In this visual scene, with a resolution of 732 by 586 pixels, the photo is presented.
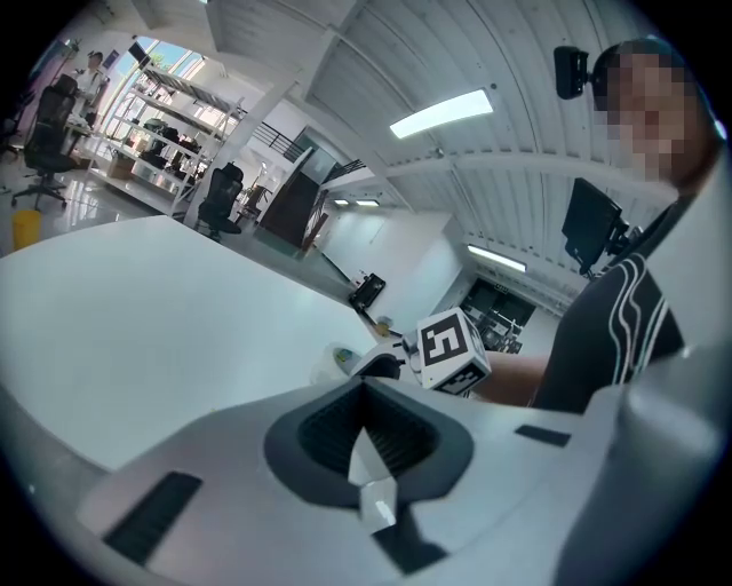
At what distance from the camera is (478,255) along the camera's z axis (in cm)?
365.1

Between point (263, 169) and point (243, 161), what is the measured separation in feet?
3.452

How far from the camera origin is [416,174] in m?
2.704

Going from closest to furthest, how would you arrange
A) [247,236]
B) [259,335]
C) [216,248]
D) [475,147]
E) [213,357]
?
[213,357] < [259,335] < [216,248] < [475,147] < [247,236]

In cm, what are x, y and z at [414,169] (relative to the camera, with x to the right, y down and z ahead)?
(80.5, -202.3, 243.3)

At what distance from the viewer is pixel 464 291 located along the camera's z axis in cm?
445.3

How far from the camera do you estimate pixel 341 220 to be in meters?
6.299

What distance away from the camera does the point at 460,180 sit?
7.040 feet

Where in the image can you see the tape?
(340, 359)

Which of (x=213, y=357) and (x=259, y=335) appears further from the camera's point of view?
(x=259, y=335)

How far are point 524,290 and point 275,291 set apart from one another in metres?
4.946

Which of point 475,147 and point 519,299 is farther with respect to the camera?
point 519,299

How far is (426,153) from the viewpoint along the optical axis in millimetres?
2115

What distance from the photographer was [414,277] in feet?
11.204

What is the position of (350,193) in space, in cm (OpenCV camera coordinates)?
(-50.8, -333.2, 533.8)

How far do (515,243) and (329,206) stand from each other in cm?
602.1

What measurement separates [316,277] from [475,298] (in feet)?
13.773

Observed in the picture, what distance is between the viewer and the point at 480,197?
220.5 centimetres
